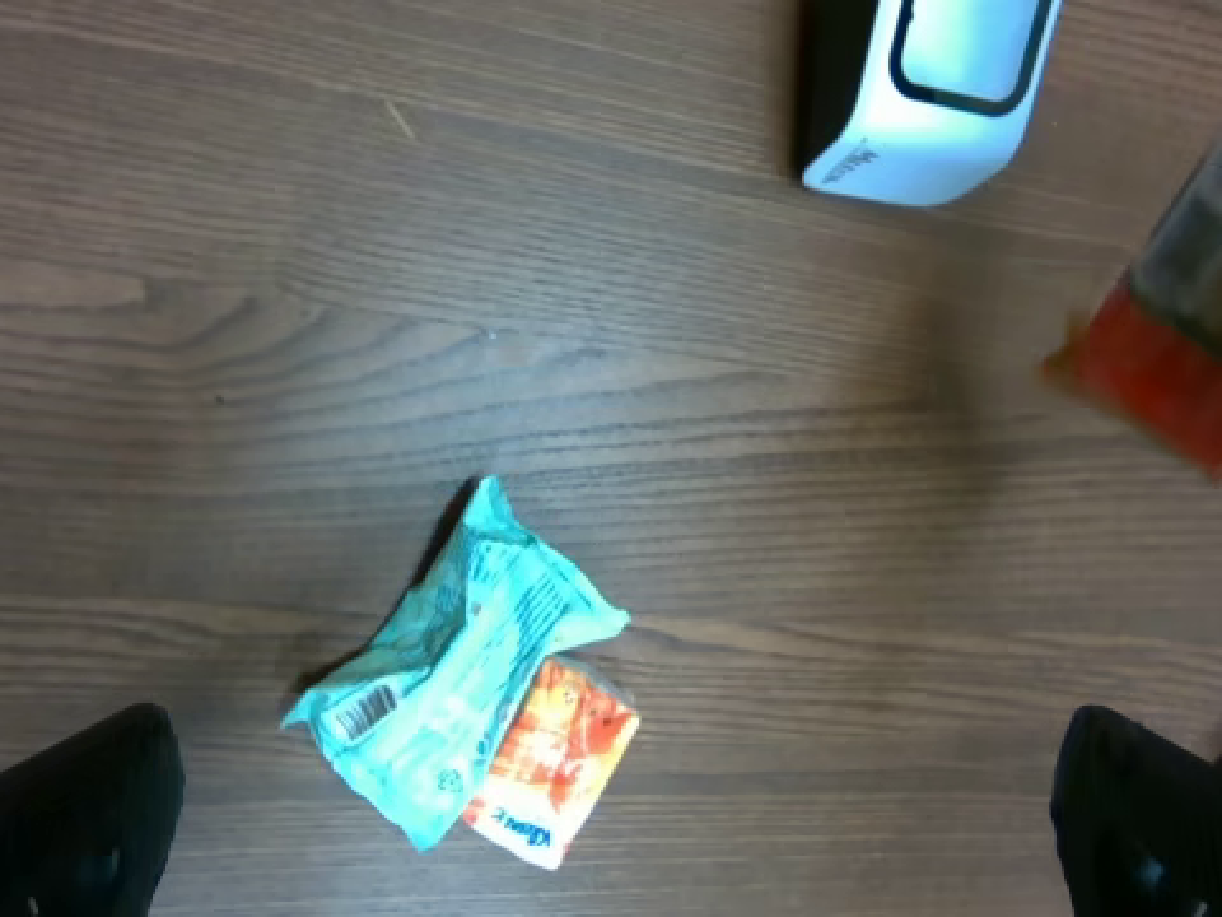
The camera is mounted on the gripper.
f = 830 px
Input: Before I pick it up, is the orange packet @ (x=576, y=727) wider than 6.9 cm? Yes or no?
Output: no
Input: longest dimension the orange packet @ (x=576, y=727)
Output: 8.0 cm
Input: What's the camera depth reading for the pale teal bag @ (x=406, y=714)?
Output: 32.0 cm
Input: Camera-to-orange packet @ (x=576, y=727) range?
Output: 34.1 cm
